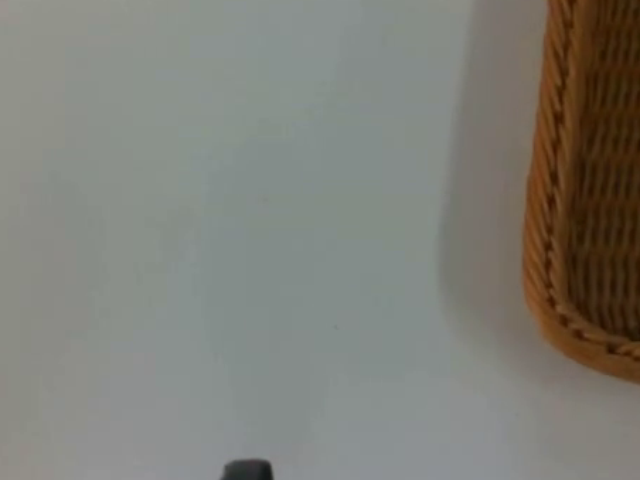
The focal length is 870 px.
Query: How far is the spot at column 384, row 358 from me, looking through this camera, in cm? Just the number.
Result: 39.3
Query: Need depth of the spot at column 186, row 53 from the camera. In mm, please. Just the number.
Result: 451
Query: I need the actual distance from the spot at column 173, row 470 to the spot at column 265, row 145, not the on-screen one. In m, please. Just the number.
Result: 0.163
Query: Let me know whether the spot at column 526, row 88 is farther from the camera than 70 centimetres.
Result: Nope.
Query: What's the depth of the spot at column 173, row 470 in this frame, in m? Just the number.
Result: 0.370
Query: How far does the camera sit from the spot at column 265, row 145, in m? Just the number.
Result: 0.432
